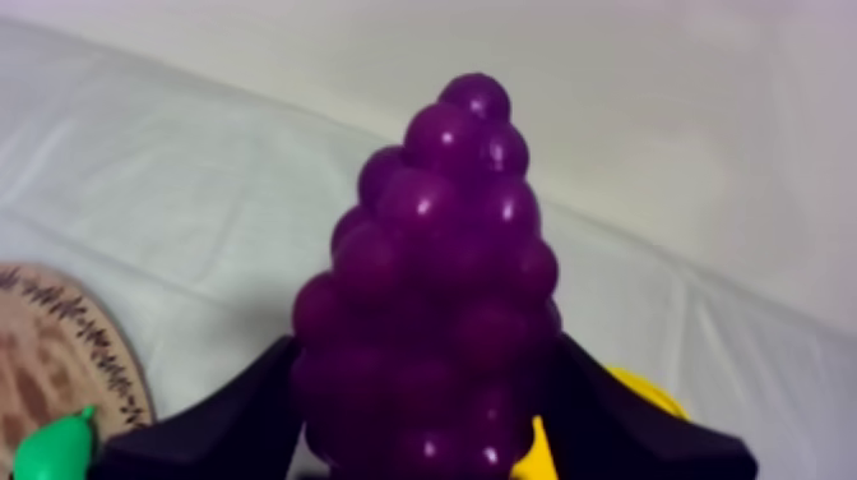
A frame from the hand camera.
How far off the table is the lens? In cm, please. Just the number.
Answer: 38.5
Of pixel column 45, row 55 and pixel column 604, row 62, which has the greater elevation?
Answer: pixel column 604, row 62
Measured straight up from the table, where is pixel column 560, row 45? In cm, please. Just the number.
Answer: 15.6
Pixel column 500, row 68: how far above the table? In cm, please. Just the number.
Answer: 11.5
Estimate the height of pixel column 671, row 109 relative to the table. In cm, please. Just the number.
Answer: 15.1
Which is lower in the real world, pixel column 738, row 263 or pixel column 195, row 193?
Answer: pixel column 195, row 193
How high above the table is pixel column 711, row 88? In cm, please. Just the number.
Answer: 18.5
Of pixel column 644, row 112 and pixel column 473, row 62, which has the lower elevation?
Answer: pixel column 473, row 62
